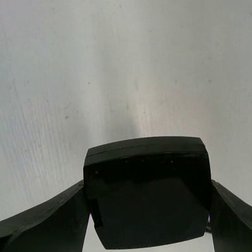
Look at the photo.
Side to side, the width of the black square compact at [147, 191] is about 67 mm.
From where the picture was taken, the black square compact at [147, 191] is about 134 mm away.
